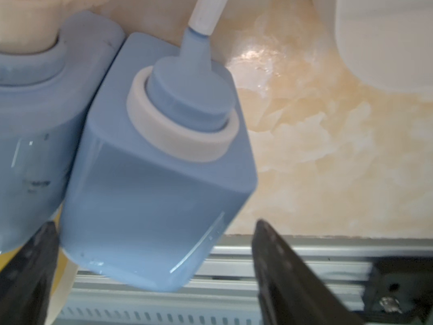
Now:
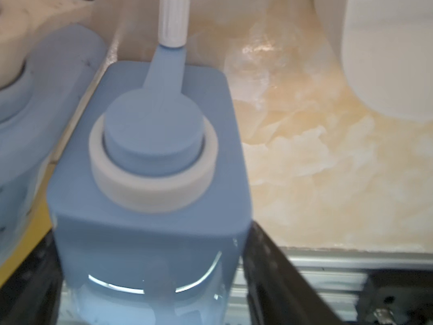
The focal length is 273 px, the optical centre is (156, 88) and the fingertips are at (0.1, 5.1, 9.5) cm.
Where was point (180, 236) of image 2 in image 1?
[202, 183]
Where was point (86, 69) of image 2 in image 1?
[108, 48]
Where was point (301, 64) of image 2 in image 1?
[302, 53]
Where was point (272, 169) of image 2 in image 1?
[277, 156]
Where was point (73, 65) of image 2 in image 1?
[97, 43]
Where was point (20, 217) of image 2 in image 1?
[59, 176]
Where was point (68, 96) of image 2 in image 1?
[95, 67]
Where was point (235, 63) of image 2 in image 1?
[241, 53]
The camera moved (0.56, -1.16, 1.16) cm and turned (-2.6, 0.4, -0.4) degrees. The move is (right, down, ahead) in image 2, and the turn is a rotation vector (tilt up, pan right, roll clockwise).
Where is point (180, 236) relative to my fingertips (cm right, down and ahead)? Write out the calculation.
Match in image 1: (202, 183)
Lens distortion: small
Corrected for the turn = (202, 183) rotated by (2.6, -0.4, 0.4) degrees = (199, 170)
Parallax in y = 170 − 236 = -66 px
Pixels from centre = 170 − 88 = 82 px
Depth = (focal length × move down − pixels from centre × move ahead) ÷ parallax = (273 × (-1.16) − 82 × 1.16) ÷ (-66) = (-316.68 − 95.12) ÷ (-66) = -411.8 ÷ (-66) = 6.2 cm
Right of the camera ≈ 0.6 cm
Down from the camera ≈ 3.2 cm
From the fingertips = (right, down, depth) − fingertips = (0.6, 3.2, 6.2) − (0.1, 5.1, 9.5) = (0.5, -1.9, -3.3) cm
Between the fingers? no
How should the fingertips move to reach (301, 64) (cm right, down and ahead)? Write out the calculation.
Match in image 1: (302, 53)
Lens distortion: small
Corrected for the turn = (302, 53) rotated by (2.6, -0.4, 0.4) degrees = (301, 42)
Parallax in y = 42 − 64 = -22 px
Pixels from centre = 42 − 88 = -46 px
Depth = (focal length × move down − pixels from centre × move ahead) ÷ parallax = (273 × (-1.16) − (-46) × 1.16) ÷ (-22) = (-316.68 − (-53.36)) ÷ (-22) = -263.32 ÷ (-22) = 12.0 cm
Right of the camera = (x − centre x) × depth ÷ focal length = (301 − 156) × 12.0 ÷ 273 = 6.4 cm
Down from the camera = (y − centre y) × depth ÷ focal length = (64 − 88) × 12.0 ÷ 273 = -1.1 cm
From the fingertips = (right, down, depth) − fingertips = (6.4, -1.1, 12.0) − (0.1, 5.1, 9.5) = (6.3, -6.2, 2.5) cm
Between the fingers? no
